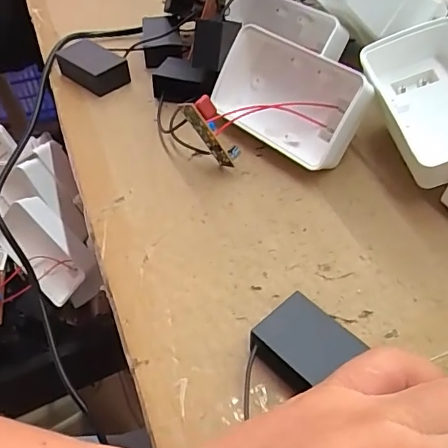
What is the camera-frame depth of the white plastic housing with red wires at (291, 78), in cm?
28.1
